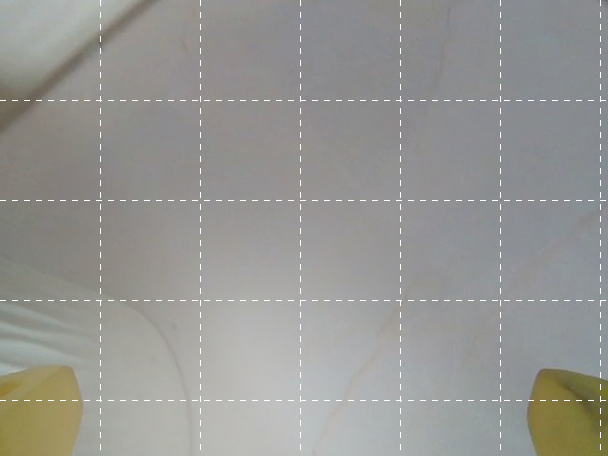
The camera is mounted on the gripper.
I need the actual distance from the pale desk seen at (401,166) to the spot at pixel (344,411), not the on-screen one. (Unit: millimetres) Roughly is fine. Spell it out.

one hundred forty-five millimetres

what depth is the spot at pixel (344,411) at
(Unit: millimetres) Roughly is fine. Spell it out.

two hundred sixty-eight millimetres

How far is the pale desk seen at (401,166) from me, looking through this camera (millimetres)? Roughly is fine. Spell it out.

three hundred one millimetres

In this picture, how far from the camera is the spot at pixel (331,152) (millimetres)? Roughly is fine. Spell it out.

three hundred twenty-six millimetres

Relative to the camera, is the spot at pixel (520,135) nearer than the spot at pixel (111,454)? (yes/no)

no

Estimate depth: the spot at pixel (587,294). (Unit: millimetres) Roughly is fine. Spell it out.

two hundred thirty-seven millimetres

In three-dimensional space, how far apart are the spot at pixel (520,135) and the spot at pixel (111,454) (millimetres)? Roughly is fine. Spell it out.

two hundred seventy-one millimetres

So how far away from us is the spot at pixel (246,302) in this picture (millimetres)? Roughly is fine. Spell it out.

three hundred sixteen millimetres

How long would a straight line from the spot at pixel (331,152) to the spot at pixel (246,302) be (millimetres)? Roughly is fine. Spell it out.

one hundred twelve millimetres

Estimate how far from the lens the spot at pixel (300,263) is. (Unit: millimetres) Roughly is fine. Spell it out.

three hundred nine millimetres

